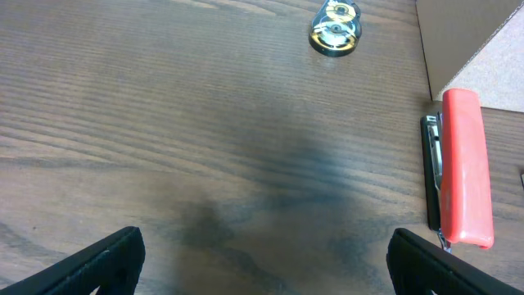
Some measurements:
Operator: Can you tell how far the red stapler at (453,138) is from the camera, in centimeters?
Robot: I'd say 16.4 centimeters.
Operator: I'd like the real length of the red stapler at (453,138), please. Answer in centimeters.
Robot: It's 9.7 centimeters long.
